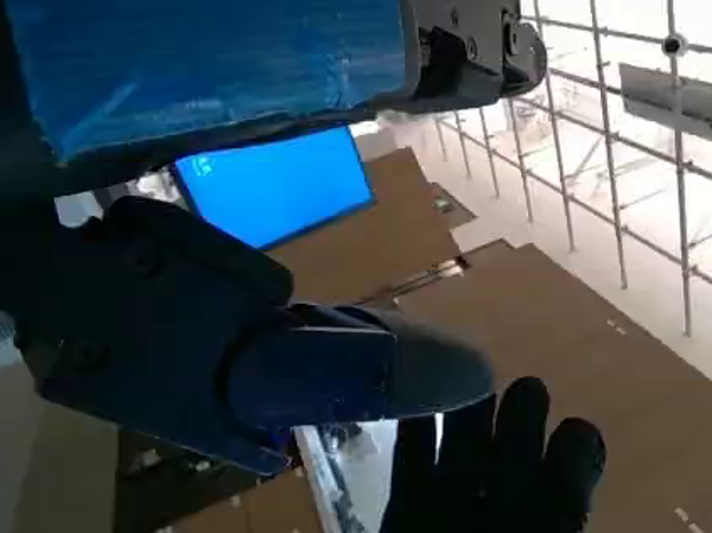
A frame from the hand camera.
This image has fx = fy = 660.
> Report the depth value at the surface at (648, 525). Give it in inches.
75.8 inches.
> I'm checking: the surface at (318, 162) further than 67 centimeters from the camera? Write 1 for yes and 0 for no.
1
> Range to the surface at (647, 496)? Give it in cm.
200.2 centimeters.
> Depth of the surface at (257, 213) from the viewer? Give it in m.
1.305 meters.
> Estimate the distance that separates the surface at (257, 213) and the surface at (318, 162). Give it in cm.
15.4 centimeters.
